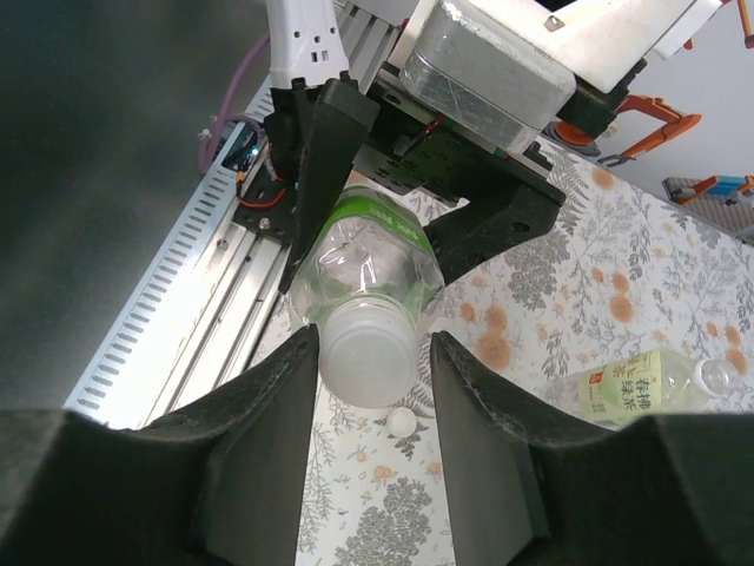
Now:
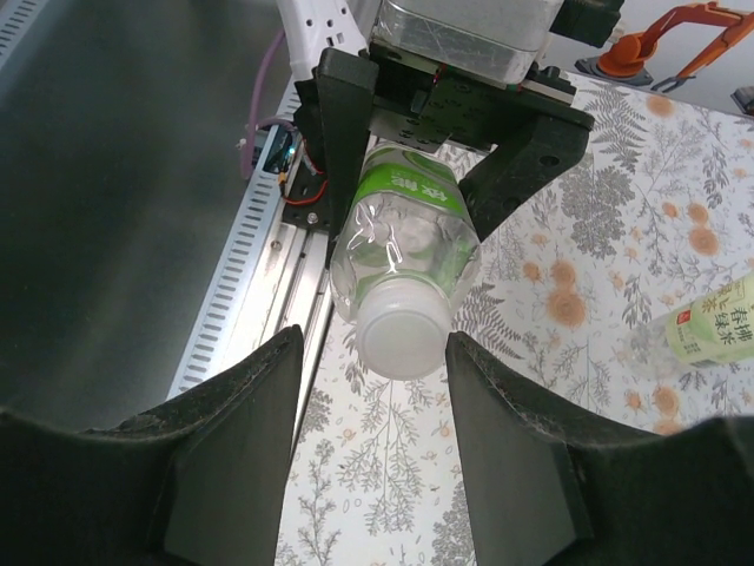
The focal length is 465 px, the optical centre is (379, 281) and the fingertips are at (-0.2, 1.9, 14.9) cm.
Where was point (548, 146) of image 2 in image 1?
[523, 214]
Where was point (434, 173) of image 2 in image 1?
[403, 214]
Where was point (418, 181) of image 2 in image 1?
[393, 217]
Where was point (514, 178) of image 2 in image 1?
[484, 236]
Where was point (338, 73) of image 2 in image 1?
[340, 105]
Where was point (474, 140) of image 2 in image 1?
[445, 192]
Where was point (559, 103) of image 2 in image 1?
[537, 176]
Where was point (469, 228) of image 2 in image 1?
[437, 269]
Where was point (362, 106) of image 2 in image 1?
[354, 140]
